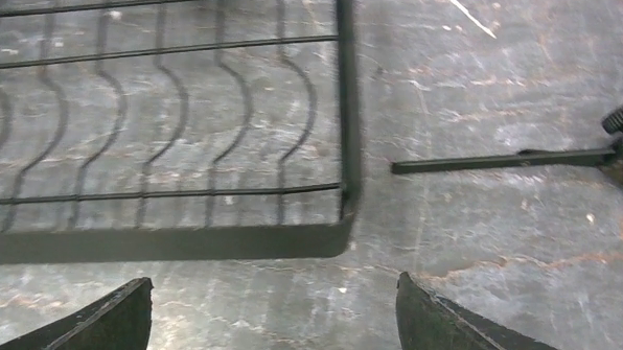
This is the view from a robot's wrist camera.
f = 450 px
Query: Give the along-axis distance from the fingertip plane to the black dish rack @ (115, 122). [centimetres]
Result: roughly 14.5 cm
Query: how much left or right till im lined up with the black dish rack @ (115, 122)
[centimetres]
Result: 9.7 cm to the left
